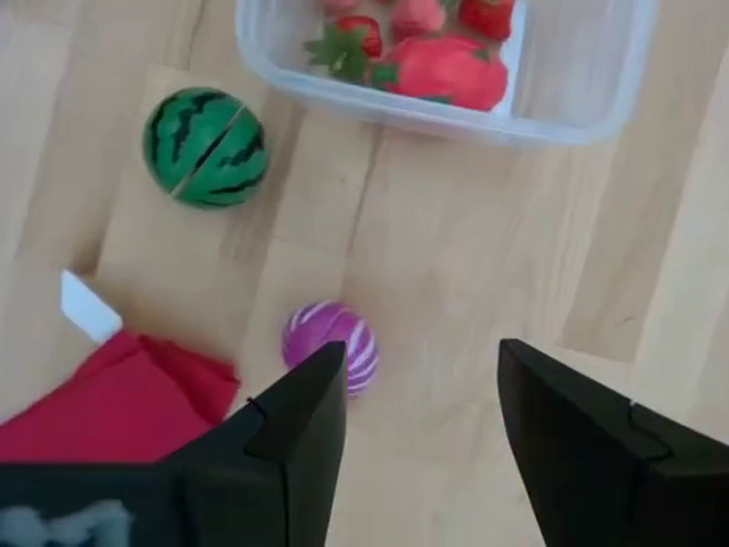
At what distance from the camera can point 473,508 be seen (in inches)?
11.96

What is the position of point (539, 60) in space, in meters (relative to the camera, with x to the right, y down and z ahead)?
(0.105, -0.128, 0.292)

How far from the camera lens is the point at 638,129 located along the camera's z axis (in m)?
0.295

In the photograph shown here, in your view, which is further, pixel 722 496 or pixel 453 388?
pixel 453 388

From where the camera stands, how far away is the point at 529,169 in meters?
0.295

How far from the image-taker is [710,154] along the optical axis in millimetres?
297

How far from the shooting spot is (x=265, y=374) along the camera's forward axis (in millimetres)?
296

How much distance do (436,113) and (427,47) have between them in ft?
0.180

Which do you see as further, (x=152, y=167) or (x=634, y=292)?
(x=634, y=292)

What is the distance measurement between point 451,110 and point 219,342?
18.6 cm

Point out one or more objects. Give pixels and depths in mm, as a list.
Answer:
- tupperware [555,91]: 293 mm

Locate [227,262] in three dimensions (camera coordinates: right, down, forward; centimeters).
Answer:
(-8.1, -0.7, 29.2)

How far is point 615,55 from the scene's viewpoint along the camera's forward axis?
0.704 feet

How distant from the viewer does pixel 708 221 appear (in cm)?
29.9

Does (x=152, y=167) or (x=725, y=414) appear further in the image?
(x=725, y=414)

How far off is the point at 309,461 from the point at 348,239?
229 mm

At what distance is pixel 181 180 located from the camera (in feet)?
0.778
